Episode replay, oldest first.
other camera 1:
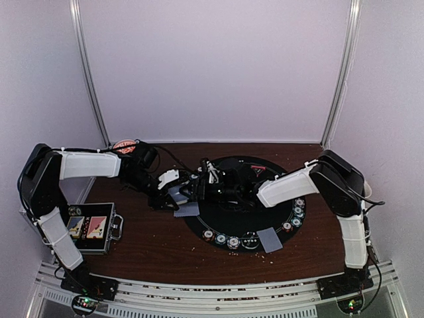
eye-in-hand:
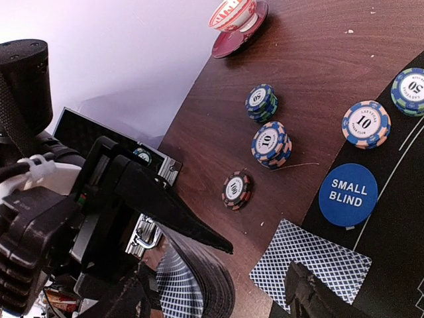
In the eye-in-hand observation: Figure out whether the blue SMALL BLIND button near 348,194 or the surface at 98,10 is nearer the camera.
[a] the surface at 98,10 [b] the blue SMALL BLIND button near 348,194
b
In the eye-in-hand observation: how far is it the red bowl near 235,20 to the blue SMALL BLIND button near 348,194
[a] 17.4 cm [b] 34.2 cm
b
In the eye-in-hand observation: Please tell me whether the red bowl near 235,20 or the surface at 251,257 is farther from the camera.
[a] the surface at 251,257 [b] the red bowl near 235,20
b
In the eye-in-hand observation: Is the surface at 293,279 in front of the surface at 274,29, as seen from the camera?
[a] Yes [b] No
a
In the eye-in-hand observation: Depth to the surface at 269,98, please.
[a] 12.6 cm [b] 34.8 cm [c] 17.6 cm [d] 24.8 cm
d
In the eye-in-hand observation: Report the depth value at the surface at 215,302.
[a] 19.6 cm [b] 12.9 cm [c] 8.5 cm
c
